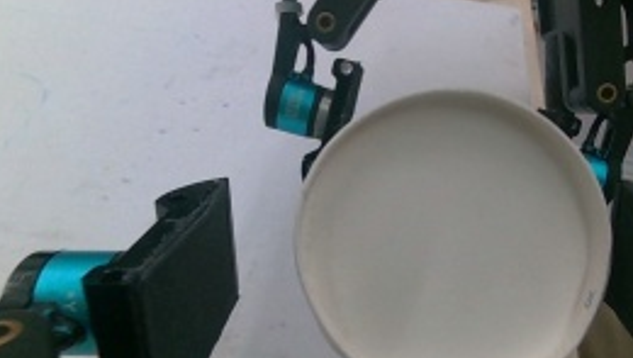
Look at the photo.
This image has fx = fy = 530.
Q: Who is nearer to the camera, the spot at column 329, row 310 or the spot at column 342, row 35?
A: The spot at column 329, row 310
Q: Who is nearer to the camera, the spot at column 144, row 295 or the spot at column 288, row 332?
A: The spot at column 144, row 295
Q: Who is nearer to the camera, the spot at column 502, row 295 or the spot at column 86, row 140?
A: The spot at column 502, row 295
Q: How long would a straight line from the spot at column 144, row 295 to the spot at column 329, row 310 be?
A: 2.8 cm
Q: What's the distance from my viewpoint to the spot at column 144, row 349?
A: 7.4 cm
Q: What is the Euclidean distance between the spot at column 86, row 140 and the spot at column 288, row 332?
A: 17.2 cm
